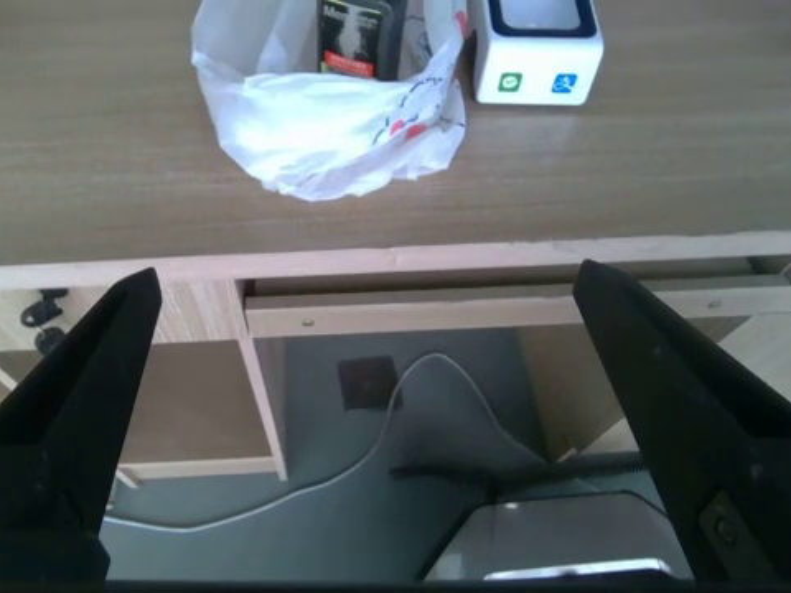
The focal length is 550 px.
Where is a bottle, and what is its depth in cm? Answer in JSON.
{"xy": [360, 23], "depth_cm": 40.4}
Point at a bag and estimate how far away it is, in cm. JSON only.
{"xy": [323, 132], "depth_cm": 37.0}
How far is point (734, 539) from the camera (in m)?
0.080
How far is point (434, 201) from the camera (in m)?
0.415
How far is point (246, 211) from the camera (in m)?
0.409
